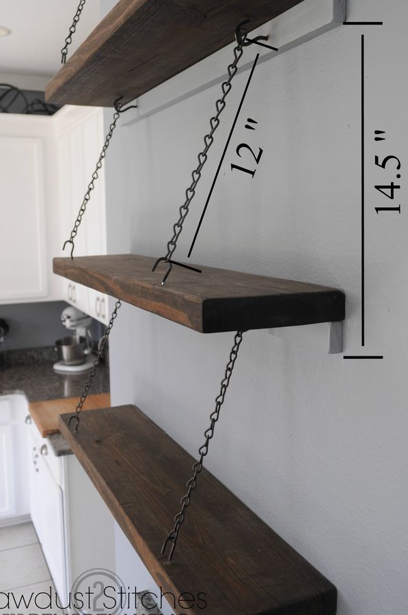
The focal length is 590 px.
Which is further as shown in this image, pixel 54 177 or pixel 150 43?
pixel 54 177

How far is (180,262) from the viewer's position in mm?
1181

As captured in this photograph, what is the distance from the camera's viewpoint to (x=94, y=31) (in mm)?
957

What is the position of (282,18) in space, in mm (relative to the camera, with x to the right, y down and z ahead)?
(105, -384, 775)

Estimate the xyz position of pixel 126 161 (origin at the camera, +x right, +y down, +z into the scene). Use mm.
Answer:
(-197, -371, 1492)

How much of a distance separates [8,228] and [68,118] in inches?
29.9

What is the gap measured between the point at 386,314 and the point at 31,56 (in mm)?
3109

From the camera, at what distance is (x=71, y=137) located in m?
3.04

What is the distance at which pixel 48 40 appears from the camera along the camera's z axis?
9.47ft

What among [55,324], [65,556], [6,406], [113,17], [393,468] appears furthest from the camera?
[55,324]

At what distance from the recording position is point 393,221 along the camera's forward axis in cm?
64

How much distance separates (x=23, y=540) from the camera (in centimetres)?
328

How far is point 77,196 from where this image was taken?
3031 millimetres

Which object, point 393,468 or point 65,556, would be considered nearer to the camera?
point 393,468

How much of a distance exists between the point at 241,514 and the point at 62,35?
2583mm

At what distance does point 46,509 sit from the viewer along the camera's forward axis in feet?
9.43

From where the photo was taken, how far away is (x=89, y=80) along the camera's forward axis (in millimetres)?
1142

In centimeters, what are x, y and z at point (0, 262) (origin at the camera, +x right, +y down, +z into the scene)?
(-118, -26, 339)

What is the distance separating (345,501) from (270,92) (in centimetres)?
57

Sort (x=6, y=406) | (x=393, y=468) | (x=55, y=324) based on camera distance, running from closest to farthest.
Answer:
(x=393, y=468), (x=6, y=406), (x=55, y=324)

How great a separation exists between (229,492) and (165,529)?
7.3 inches

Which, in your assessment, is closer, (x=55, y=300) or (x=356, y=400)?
(x=356, y=400)

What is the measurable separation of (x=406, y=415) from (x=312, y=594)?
0.92 ft
